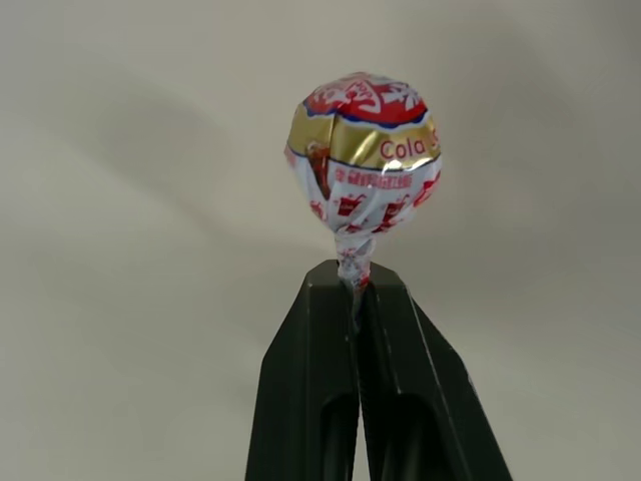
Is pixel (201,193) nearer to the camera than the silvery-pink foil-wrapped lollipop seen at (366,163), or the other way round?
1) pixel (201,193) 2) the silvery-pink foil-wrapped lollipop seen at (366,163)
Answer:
2
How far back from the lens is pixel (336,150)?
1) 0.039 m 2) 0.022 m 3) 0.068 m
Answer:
3
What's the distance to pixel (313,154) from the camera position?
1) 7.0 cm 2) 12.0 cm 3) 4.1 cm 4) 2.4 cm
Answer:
1
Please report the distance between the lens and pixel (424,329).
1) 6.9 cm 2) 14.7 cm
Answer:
1
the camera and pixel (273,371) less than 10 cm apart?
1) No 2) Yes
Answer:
2
